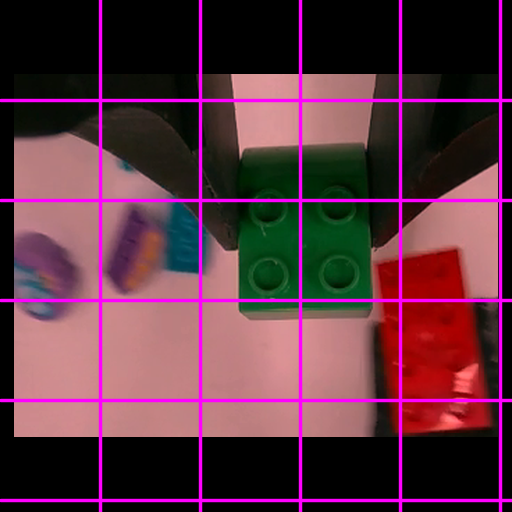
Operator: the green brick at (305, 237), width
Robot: 3.1 cm
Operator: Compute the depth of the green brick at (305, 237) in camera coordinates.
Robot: 13.1 cm
